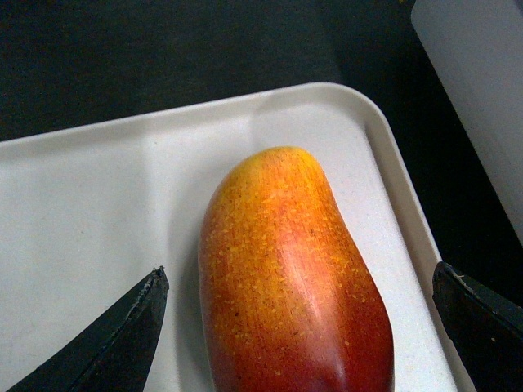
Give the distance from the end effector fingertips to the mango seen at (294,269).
0.005 meters

